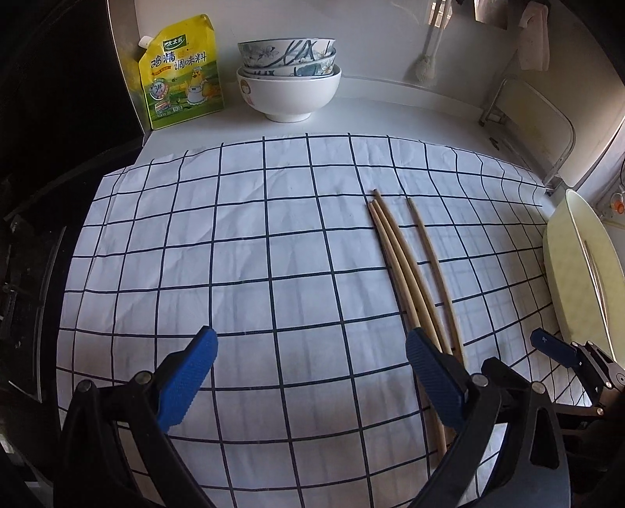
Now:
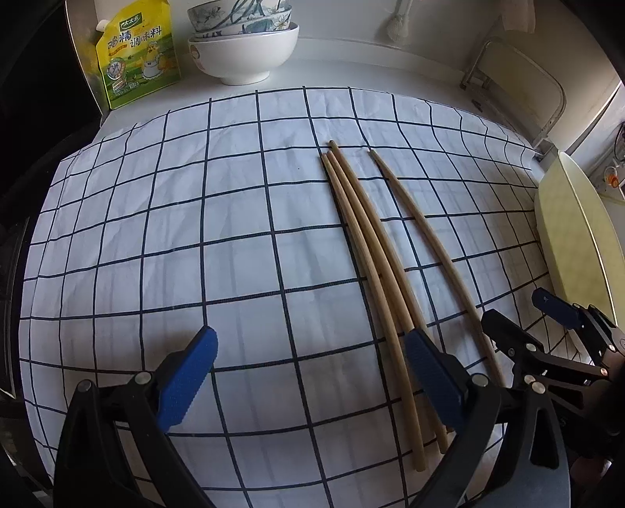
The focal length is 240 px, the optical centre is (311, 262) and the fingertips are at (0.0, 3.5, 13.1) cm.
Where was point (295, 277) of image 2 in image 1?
[352, 311]
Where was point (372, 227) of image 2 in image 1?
[410, 268]
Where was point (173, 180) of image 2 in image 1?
[235, 215]
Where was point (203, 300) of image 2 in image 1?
[273, 328]
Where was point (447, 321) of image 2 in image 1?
[466, 346]
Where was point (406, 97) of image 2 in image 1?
[436, 145]
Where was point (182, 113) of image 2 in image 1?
[237, 148]
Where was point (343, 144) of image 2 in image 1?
[384, 193]
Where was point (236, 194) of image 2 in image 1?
[298, 236]
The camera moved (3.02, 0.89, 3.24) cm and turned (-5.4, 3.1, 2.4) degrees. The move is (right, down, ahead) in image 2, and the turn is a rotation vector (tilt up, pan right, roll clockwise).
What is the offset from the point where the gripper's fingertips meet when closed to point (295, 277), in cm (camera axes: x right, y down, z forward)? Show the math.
Match in image 1: (352, 311)
Lens distortion: small
Corrected for the turn = (352, 311) rotated by (5.4, -3.1, -2.4) degrees = (340, 286)
Disparity in x = 340 - 295 = 45 px
Pixels from centre = 340 - 311 = 29 px
Depth = (focal length · move right - pixels from centre · move ahead) / disparity = (240 · 3.02 - 29 · 3.24) / 45 = (724.8 - 93.96) / 45 = 630.84 / 45 = 14.0 cm
Right of the camera = (x - centre x) · depth / focal length = (295 - 311) · 14.0 / 240 = -0.9 cm
Down from the camera = (y - centre y) · depth / focal length = (277 - 262) · 14.0 / 240 = 0.9 cm
From the fingertips = (right, down, depth) - fingertips = (-0.9, 0.9, 14.0) - (0.0, 3.5, 13.1) = (-0.9, -2.6, 0.9) cm
Between the fingers? no
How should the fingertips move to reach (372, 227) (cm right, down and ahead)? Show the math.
Match in image 1: (410, 268)
Lens distortion: too large to triangulate
Depth by eye ≈ 15.4 cm
Right of the camera = (x - centre x) · depth / focal length = (372 - 311) · 15.4 / 240 = 3.9 cm
Down from the camera = (y - centre y) · depth / focal length = (227 - 262) · 15.4 / 240 = -2.2 cm
From the fingertips = (right, down, depth) - fingertips = (3.9, -2.2, 15.4) - (0.0, 3.5, 13.1) = (3.9, -5.7, 2.3) cm
Between the fingers? no
